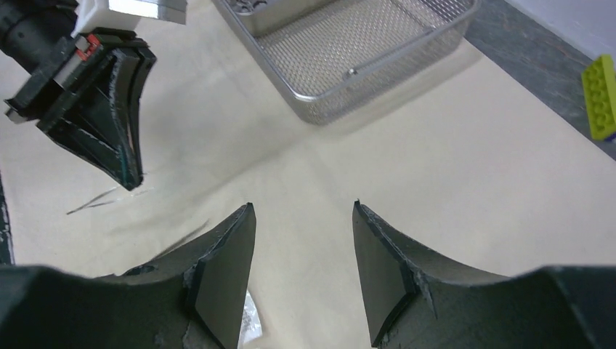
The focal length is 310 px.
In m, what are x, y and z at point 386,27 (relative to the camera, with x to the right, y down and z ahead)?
(0.113, -0.208, 0.439)

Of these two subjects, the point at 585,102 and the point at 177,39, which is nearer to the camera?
the point at 585,102

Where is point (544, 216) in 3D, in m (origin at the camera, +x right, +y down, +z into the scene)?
(0.239, 0.041, 0.312)

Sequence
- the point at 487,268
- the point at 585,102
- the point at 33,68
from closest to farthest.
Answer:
the point at 33,68
the point at 487,268
the point at 585,102

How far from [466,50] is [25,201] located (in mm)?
581

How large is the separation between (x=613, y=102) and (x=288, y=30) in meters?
0.39

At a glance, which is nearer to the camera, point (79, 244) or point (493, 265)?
point (493, 265)

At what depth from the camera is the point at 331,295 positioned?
29.8cm

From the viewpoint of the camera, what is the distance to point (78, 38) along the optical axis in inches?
8.62

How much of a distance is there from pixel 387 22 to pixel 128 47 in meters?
0.34

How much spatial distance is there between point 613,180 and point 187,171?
0.46m

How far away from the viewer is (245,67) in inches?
16.93

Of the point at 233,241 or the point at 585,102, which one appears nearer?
the point at 233,241

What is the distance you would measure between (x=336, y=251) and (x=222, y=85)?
0.27 m

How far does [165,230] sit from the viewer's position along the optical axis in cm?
34.0

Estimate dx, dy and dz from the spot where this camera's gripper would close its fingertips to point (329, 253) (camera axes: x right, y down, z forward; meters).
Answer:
(0.025, 0.061, 0.165)

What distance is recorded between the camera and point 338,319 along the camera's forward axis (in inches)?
11.34

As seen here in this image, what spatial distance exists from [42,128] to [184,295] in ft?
0.89

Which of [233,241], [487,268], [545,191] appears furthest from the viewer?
[545,191]

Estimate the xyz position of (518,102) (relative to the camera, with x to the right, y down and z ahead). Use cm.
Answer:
(25.2, -8.7, 37.0)

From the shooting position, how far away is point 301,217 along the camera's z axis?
1.092 ft

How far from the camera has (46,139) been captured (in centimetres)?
40.8

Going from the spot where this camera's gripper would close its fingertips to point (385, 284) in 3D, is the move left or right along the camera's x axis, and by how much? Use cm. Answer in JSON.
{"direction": "right", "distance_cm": 2.4}

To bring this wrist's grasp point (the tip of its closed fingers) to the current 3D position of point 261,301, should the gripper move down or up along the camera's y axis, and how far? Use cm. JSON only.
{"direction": "down", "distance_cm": 10.4}

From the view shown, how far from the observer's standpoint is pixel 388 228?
0.11m

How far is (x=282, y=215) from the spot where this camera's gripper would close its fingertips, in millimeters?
189

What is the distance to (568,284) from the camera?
3.3cm
